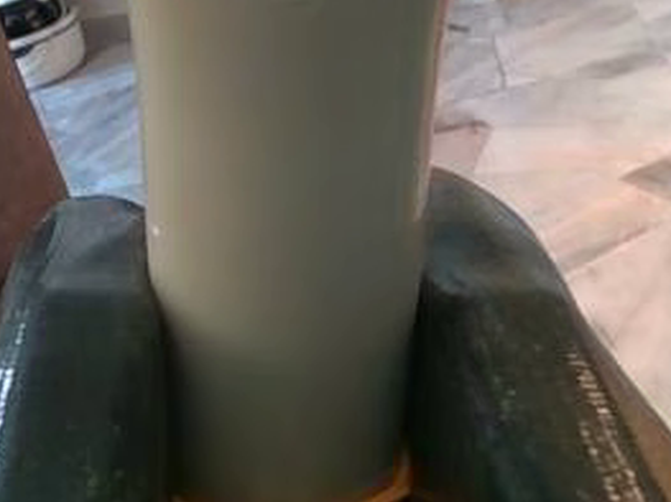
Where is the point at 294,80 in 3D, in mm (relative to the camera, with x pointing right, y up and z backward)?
(-3, 10, -64)

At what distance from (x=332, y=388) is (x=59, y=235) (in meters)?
0.026

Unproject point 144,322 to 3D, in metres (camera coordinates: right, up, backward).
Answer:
(-0.014, -0.005, -0.072)

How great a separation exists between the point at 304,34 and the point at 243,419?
0.029 m

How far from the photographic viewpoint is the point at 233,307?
7.1cm

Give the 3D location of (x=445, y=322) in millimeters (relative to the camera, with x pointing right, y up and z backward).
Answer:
(7, -5, -75)

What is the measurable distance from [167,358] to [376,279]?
0.053ft

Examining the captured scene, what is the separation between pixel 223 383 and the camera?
7.5 centimetres

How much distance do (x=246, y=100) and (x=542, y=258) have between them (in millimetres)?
34

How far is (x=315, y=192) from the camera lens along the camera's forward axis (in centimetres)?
6.7

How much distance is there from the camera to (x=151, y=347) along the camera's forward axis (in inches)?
2.81

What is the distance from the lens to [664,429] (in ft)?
0.230

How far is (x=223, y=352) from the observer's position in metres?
0.074

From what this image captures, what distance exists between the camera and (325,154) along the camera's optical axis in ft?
0.218

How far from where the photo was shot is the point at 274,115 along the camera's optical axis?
65 mm

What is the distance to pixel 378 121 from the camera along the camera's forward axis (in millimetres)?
67
